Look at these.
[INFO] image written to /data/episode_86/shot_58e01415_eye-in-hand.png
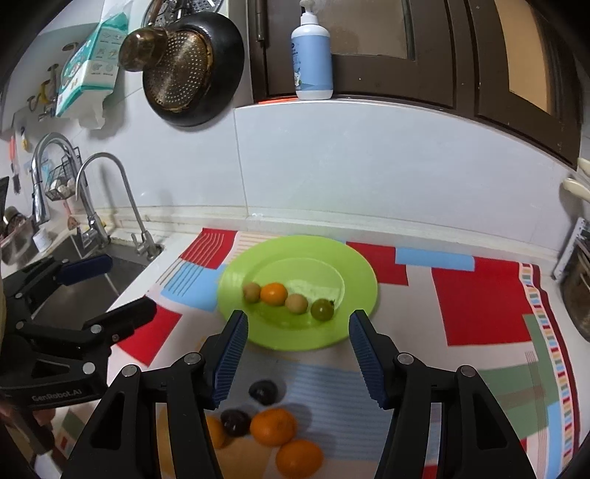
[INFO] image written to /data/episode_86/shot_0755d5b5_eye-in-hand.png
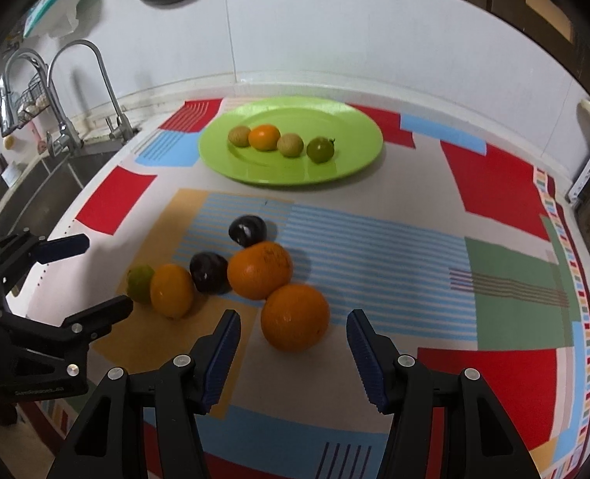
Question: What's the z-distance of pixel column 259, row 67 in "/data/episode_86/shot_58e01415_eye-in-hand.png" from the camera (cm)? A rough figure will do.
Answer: 30

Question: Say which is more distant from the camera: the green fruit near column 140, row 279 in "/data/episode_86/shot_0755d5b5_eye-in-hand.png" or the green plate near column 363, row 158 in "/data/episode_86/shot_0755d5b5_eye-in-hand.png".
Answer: green plate

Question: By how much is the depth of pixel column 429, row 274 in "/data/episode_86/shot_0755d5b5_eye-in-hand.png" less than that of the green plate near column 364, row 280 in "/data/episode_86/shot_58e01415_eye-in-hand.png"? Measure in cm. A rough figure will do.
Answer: 14

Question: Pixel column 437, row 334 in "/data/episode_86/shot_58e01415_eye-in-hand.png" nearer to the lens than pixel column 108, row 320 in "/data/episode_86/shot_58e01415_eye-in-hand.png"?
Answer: No

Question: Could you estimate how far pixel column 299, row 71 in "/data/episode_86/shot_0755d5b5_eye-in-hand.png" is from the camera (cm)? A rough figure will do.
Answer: 31

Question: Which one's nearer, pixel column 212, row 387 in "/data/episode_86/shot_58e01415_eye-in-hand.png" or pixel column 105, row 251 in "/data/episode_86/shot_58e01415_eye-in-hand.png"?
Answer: pixel column 212, row 387 in "/data/episode_86/shot_58e01415_eye-in-hand.png"

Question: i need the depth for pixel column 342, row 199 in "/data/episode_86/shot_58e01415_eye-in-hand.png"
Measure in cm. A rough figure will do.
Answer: 36

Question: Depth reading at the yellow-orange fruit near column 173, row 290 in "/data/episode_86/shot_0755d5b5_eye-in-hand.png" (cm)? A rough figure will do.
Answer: 13

